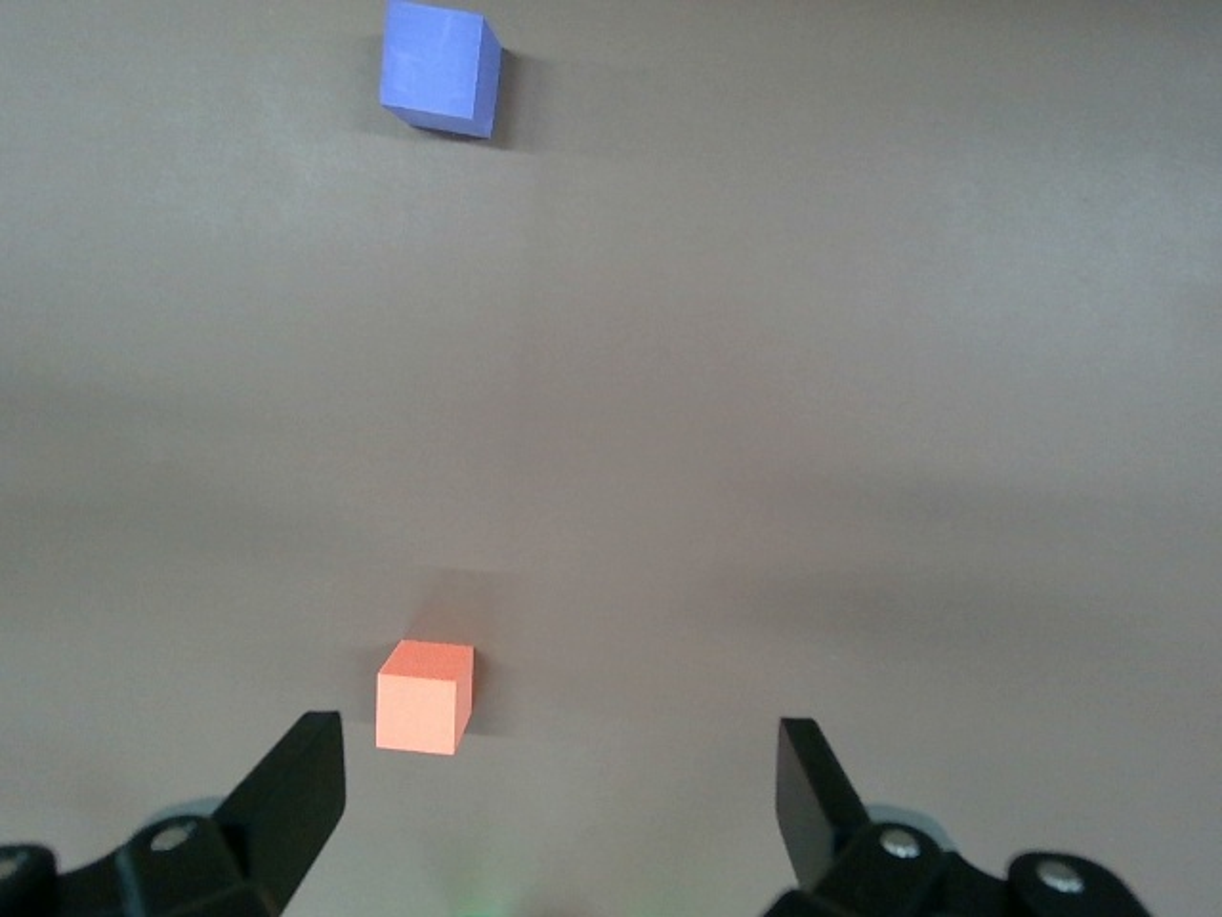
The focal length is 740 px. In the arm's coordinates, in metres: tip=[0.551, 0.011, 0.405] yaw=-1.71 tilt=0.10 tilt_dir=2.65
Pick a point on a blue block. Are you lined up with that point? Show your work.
Blue block: at (440, 52)
Going straight down, the gripper lands at: (613, 431)
Error right in the picture ≈ -0.101 m
Error up in the picture ≈ 0.246 m
Picture right, in the arm's axes = (cos(yaw), sin(yaw)) = (cos(-1.71), sin(-1.71)) = (-0.139, -0.990)
Picture up, in the arm's axes = (-sin(yaw), cos(yaw)) = (0.990, -0.139)
Move = error right × picture right + error up × picture up = -0.101 × (-0.139, -0.990) + 0.246 × (0.990, -0.139) = (0.258, 0.066) m
New position = tip + move = (0.551, 0.011) + (0.258, 0.066) = (0.809, 0.077) m
Distance to move = √(0.258² + 0.066²) = 0.266 m
Lined up (within 0.02 m)? 0.266 ≥ 0.02, so no
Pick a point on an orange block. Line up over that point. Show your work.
Orange block: at (426, 677)
Going straight down, the gripper lands at: (613, 431)
Error right in the picture ≈ -0.140 m
Error up in the picture ≈ -0.176 m
Picture right, in the arm's axes = (cos(yaw), sin(yaw)) = (cos(-1.71), sin(-1.71)) = (-0.139, -0.990)
Picture up, in the arm's axes = (-sin(yaw), cos(yaw)) = (0.990, -0.139)
Move = error right × picture right + error up × picture up = -0.140 × (-0.139, -0.990) + (-0.176) × (0.990, -0.139) = (-0.155, 0.163) m
New position = tip + move = (0.551, 0.011) + (-0.155, 0.163) = (0.396, 0.174) m
Distance to move = √((-0.155)² + 0.163²) = 0.225 m
Already lined up (within 0.02 m)? 0.225 ≥ 0.02, so no
